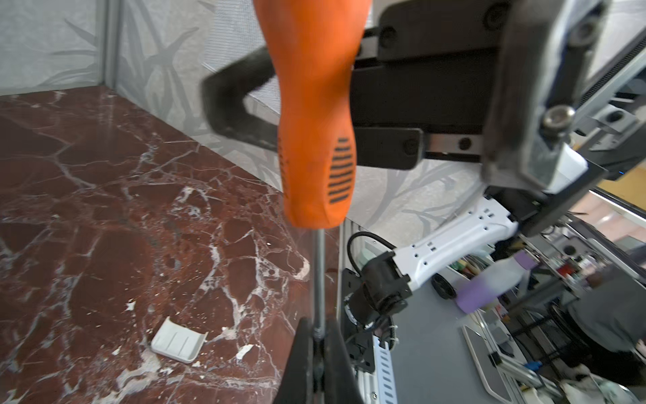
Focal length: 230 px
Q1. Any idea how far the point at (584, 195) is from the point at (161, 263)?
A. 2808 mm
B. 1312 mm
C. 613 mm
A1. C

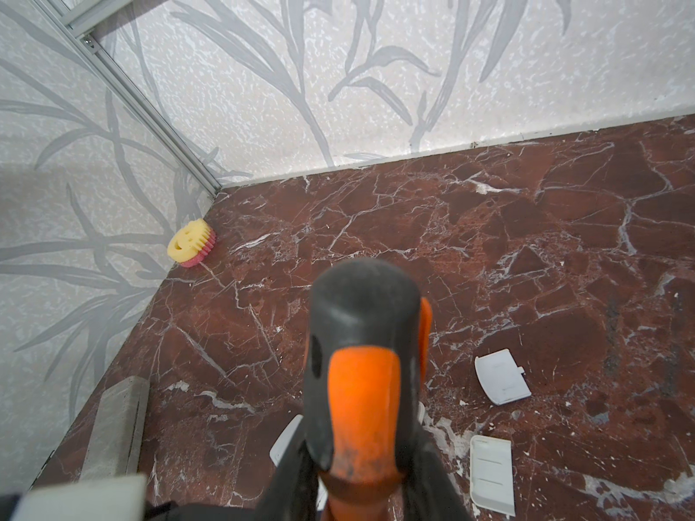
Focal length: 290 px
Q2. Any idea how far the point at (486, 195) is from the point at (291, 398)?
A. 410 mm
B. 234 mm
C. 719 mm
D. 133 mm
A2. A

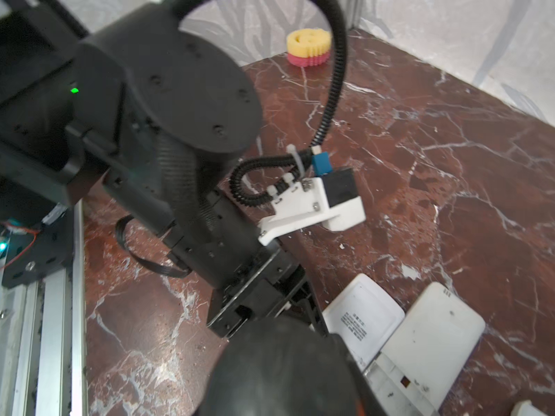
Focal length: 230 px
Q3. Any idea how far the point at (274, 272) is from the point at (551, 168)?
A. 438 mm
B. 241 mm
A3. A

